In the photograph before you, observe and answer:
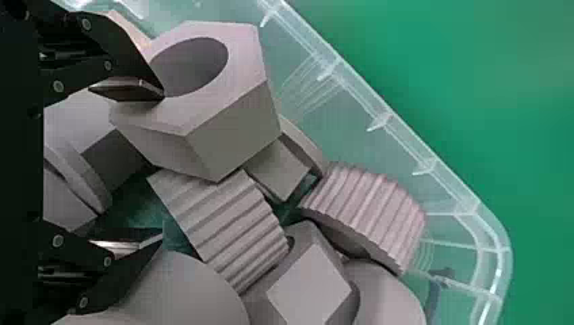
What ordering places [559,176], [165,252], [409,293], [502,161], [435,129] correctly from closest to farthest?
[165,252] → [409,293] → [435,129] → [502,161] → [559,176]

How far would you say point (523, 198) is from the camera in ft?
1.461

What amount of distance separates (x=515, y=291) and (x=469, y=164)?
19.2 cm

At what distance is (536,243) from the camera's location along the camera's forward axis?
1.449 ft

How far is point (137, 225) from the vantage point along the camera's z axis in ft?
0.820

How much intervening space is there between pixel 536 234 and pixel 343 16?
437 mm

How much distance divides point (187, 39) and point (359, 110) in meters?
0.121

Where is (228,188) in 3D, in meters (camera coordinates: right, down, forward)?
(-0.037, 0.014, 0.178)

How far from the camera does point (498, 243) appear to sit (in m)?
0.213

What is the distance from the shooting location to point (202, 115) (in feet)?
0.475

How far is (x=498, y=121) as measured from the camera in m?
0.450

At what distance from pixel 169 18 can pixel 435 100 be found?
0.350 meters

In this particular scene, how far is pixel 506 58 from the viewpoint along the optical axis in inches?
18.79

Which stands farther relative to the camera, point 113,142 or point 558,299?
point 558,299

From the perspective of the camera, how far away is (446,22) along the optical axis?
0.439 metres

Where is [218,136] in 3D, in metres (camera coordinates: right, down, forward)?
(-0.036, -0.015, 0.153)

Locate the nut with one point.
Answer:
(233,129)

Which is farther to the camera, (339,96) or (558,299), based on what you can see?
(558,299)
